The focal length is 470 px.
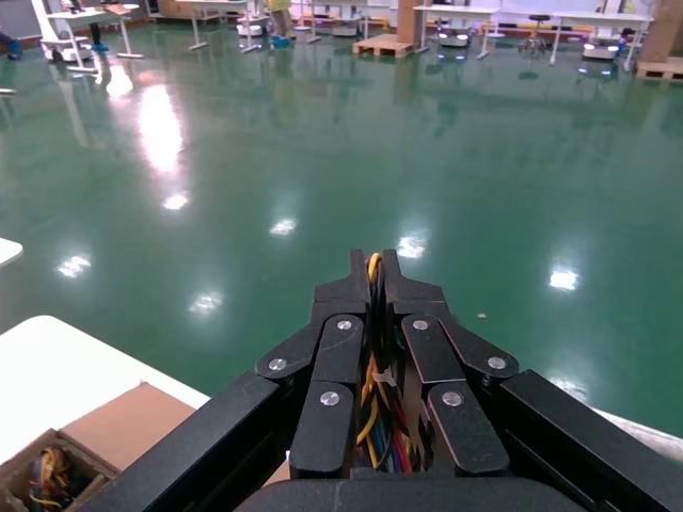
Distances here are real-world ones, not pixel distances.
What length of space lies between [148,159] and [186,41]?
488.5 centimetres

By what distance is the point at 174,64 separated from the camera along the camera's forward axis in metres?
5.89

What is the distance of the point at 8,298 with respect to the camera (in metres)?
2.06

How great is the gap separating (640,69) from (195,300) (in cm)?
662.6

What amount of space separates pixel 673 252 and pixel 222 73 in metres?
4.99

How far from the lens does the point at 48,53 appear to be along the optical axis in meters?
5.84

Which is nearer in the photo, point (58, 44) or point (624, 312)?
point (624, 312)

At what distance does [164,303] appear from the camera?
2.05 metres

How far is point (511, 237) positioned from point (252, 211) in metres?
1.50

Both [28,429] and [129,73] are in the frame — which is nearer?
[28,429]

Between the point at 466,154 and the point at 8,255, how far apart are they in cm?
312.2

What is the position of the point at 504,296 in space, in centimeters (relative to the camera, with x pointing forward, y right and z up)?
(215.5, 75.6, -18.7)

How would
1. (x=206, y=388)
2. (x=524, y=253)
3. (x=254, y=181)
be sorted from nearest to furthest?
(x=206, y=388) < (x=524, y=253) < (x=254, y=181)

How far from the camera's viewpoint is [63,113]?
4.17 m

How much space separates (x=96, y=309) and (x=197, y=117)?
8.610 ft

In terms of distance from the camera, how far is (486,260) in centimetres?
240.0

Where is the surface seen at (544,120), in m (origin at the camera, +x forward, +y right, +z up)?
(4.433, 1.941, 1.299)

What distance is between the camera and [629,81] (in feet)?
19.36

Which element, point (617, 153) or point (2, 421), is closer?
point (2, 421)

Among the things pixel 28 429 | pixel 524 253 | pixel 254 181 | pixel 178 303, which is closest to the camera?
pixel 28 429

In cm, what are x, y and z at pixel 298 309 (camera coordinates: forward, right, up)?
(204.1, -18.9, -23.7)

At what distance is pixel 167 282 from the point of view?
2.18m

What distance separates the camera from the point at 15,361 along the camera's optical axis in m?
1.00
